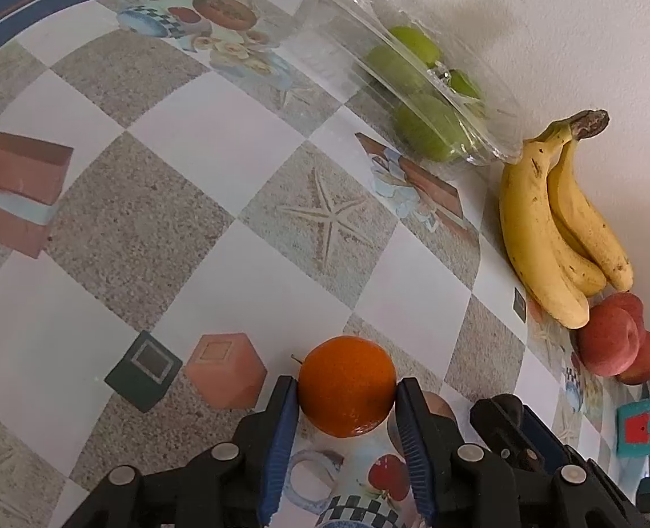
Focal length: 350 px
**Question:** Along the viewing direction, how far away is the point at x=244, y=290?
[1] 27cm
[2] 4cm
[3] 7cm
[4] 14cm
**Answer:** [4] 14cm

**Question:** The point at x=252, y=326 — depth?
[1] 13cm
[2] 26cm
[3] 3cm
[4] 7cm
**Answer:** [1] 13cm

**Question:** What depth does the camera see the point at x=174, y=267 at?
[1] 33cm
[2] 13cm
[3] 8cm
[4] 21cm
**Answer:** [2] 13cm

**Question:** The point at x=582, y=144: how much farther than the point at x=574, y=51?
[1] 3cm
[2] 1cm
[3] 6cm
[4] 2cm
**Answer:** [3] 6cm

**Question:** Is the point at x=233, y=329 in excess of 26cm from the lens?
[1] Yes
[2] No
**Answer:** [2] No

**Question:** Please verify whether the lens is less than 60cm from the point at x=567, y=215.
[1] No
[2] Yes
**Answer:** [2] Yes

